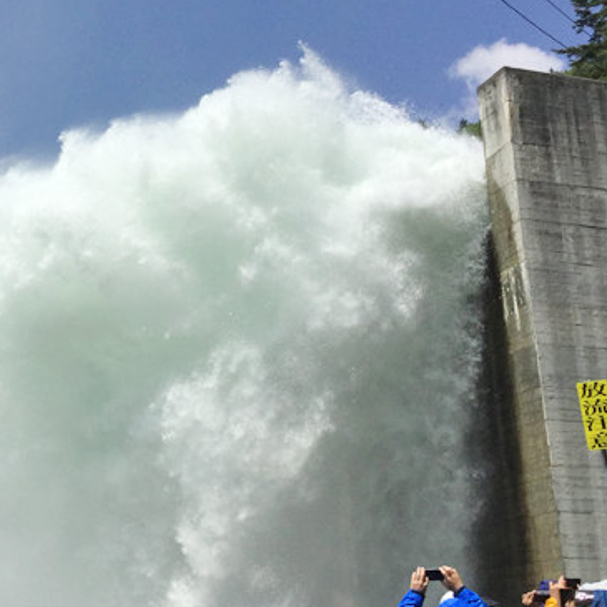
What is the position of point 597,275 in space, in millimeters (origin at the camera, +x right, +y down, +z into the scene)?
(4206, -408, 15433)

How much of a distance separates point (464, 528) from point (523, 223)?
440cm

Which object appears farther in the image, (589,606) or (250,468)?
(250,468)

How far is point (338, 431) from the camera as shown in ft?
49.5

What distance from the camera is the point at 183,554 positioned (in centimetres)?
1420

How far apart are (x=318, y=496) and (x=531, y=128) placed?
614 centimetres

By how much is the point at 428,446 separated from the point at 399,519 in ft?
3.69

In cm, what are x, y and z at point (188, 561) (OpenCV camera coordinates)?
(-153, 343, 1414)

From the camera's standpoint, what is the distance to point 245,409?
14671mm

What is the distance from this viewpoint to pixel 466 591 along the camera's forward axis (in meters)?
6.65

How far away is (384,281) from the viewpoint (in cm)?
1578

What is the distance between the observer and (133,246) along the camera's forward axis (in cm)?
1529

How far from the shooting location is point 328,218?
15.7 m

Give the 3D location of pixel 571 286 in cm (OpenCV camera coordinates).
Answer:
(378, -24, 1522)

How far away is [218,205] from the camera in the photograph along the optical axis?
15.5 m

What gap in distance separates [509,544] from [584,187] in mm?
5270

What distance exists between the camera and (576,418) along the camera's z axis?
47.7 ft

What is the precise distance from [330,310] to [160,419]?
288 cm

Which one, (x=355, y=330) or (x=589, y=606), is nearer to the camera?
(x=589, y=606)

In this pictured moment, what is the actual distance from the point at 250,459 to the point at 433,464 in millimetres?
2766

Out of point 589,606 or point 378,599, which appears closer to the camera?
point 589,606
